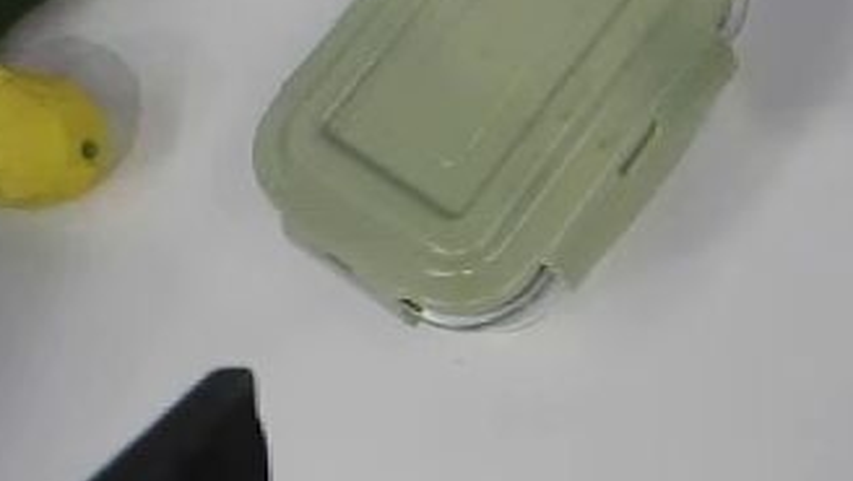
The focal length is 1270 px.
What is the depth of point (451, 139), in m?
0.353
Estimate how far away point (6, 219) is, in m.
0.448
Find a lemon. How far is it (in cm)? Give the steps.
Location: (1, 133)
Opposite edges: (0, 205), (22, 71)
Size in pixels = sqrt((22 - 0)^2 + (205 - 71)^2) = 136 px
Physical size: about 4.4 cm
Depth = focal length * physical size / size in pixels = 1270 * 4.4 / 136 = 41.1 cm
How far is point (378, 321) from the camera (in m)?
0.402
